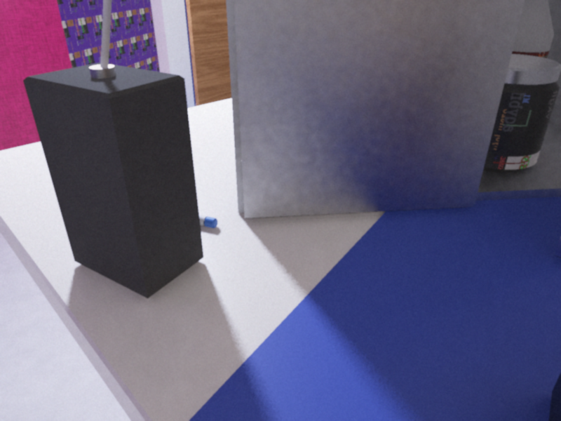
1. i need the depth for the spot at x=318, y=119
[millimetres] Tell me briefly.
325mm or so.
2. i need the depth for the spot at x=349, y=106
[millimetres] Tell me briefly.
323mm or so.
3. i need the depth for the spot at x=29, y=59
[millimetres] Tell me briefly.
1970mm or so.
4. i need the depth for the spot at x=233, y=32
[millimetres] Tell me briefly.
304mm or so.
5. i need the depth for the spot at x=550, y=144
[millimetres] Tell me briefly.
491mm or so.
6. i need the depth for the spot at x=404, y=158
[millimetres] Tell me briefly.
348mm or so.
